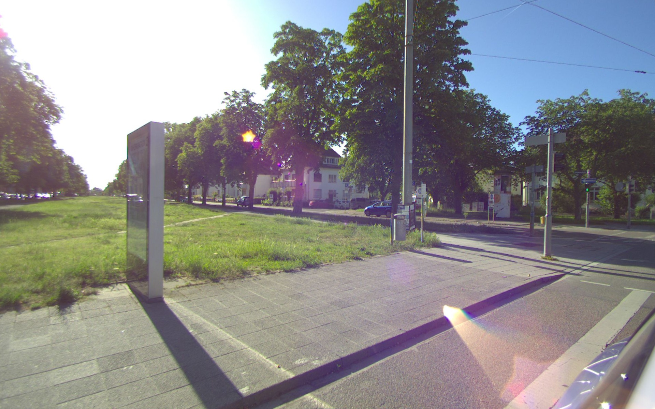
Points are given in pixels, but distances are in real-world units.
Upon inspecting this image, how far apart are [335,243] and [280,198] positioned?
52961 mm

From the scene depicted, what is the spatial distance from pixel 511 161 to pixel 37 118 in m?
43.5

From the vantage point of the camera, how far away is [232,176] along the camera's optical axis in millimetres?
37733

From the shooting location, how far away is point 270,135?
24.8m

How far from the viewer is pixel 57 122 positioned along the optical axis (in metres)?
32.6

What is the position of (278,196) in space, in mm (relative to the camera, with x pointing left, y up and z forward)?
(8137, 785, 61929)

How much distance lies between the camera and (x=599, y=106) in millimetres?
26181

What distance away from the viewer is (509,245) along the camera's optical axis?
426 inches

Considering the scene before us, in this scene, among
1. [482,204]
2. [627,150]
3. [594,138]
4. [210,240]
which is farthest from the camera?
[482,204]

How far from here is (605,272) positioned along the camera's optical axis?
7367mm

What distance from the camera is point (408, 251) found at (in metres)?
8.99

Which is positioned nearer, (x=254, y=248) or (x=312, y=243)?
(x=254, y=248)

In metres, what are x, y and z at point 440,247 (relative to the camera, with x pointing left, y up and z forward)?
(-3.45, -1.33, 9.94)

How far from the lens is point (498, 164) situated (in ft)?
111

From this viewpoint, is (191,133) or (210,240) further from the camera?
(191,133)

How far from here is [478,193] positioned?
174ft

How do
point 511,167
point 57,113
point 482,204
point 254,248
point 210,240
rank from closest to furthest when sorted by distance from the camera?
point 254,248
point 210,240
point 511,167
point 57,113
point 482,204

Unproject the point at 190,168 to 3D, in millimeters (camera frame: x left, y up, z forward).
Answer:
(16523, 3812, 42203)

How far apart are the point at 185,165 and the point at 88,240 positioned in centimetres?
3558

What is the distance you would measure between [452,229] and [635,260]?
22.8 ft

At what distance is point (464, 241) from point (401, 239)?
2.73 m

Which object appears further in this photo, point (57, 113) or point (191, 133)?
point (191, 133)

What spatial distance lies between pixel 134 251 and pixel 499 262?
8.52 metres
